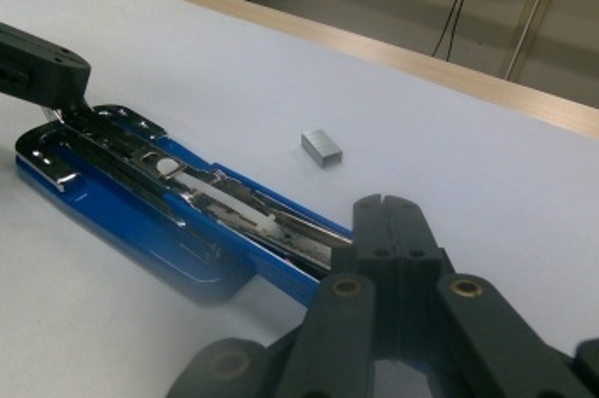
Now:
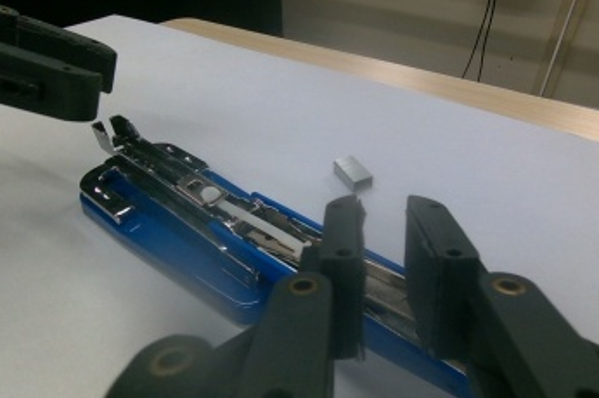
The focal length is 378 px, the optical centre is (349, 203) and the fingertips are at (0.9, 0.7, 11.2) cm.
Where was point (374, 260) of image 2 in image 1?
[332, 229]
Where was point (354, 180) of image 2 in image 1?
[322, 155]
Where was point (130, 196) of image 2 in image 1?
[75, 162]
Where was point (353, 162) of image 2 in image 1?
[322, 136]
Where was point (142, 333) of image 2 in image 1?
[89, 311]
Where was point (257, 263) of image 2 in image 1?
[219, 239]
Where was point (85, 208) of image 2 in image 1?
[21, 172]
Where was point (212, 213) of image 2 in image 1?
[168, 185]
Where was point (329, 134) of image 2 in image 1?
[297, 105]
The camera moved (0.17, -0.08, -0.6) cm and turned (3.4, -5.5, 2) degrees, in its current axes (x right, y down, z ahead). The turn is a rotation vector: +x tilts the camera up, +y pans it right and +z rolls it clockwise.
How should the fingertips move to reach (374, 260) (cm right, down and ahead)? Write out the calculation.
Same point in image 1: (332, 229)
Lens distortion: small
Without the rotation = (332, 229) rotated by (-3.4, 5.5, -2) degrees = (370, 252)
Shift in y = 252 − 260 = -8 px, too small to triangulate
Depth ≈ 11.9 cm
Right of the camera = (x − centre x) × depth ÷ focal length = (374 − 349) × 11.9 ÷ 378 = 0.8 cm
Down from the camera = (y − centre y) × depth ÷ focal length = (260 − 203) × 11.9 ÷ 378 = 1.8 cm
Offset = (right, down, depth) − fingertips = (0.8, 1.8, 11.9) − (0.9, 0.7, 11.2) = (-0.1, 1.1, 0.7) cm
Between the fingers? maybe
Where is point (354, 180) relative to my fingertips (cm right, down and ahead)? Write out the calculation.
Same point in image 1: (322, 155)
Lens distortion: small
Without the rotation = (322, 155) rotated by (-3.4, 5.5, -2) degrees = (357, 178)
Shift in x = 357 − 354 = 3 px, too small to triangulate
Depth ≈ 20.8 cm
Right of the camera = (x − centre x) × depth ÷ focal length = (354 − 349) × 20.8 ÷ 378 = 0.3 cm
Down from the camera = (y − centre y) × depth ÷ focal length = (180 − 203) × 20.8 ÷ 378 = -1.3 cm
Offset = (right, down, depth) − fingertips = (0.3, -1.3, 20.8) − (0.9, 0.7, 11.2) = (-0.6, -2.0, 9.6) cm
Between the fingers? no
